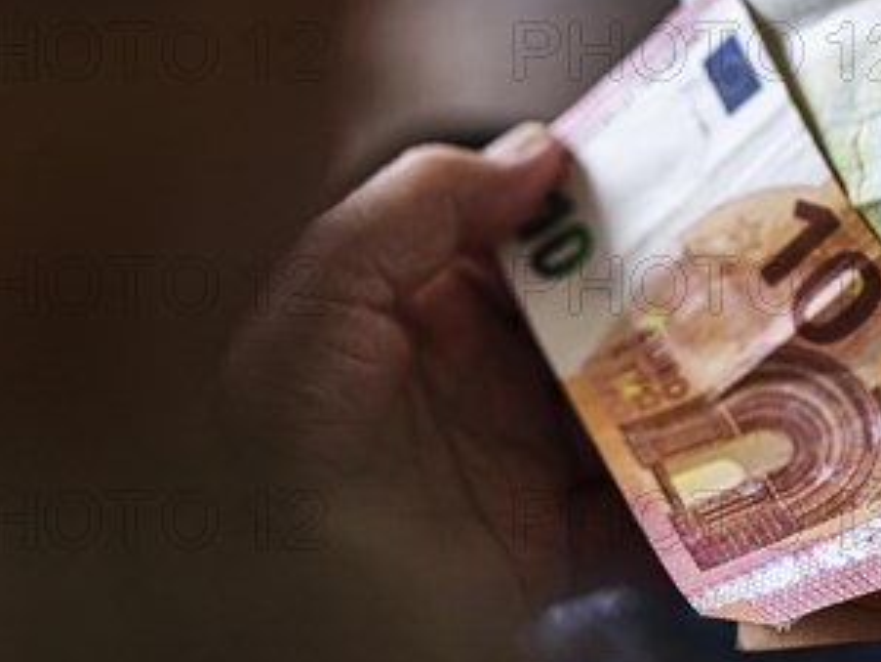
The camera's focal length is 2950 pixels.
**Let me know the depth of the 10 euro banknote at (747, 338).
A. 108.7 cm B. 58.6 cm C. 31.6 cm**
B. 58.6 cm

